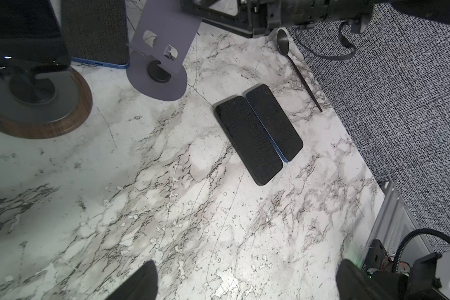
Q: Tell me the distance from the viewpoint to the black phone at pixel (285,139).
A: 385 mm.
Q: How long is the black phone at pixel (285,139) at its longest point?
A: 145 mm.
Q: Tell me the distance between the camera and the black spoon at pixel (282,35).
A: 466 mm.
